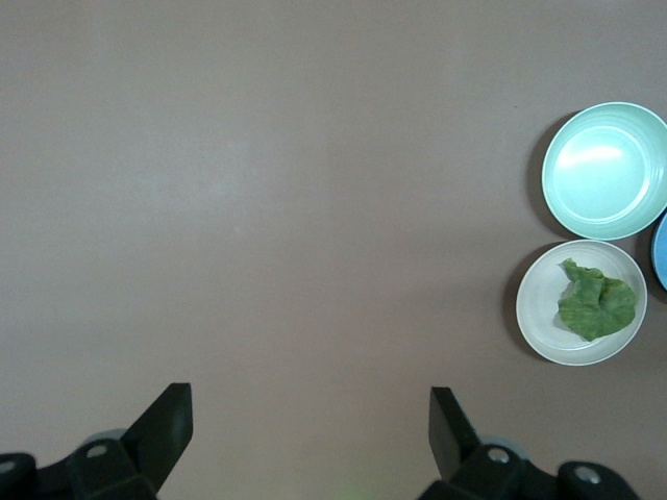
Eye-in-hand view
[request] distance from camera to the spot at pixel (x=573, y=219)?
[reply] 0.601 m
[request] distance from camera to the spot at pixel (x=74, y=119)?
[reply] 0.603 m
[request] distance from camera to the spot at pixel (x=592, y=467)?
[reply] 0.099 m
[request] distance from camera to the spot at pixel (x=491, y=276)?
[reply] 0.630 m
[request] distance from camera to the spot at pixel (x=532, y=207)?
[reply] 0.615 m
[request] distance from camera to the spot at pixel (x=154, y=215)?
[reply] 0.622 m
